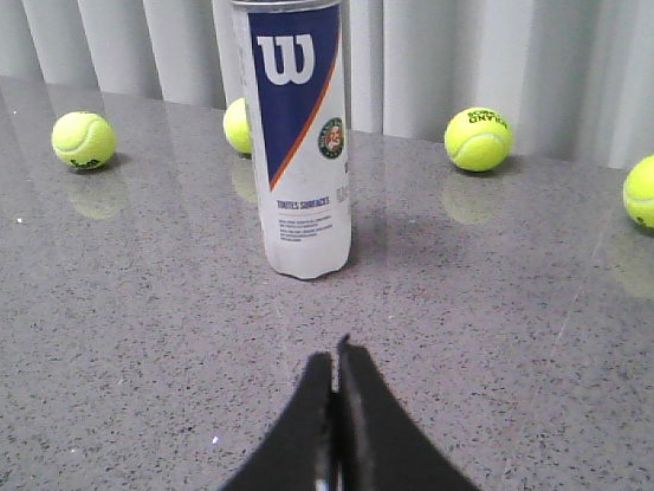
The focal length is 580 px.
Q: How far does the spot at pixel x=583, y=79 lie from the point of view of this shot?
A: 63.5 cm.
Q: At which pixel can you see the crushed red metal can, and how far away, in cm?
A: No crushed red metal can visible.
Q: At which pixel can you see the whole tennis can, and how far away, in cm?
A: x=295, y=129, 39.3 cm
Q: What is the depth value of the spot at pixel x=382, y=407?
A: 8.9 cm.
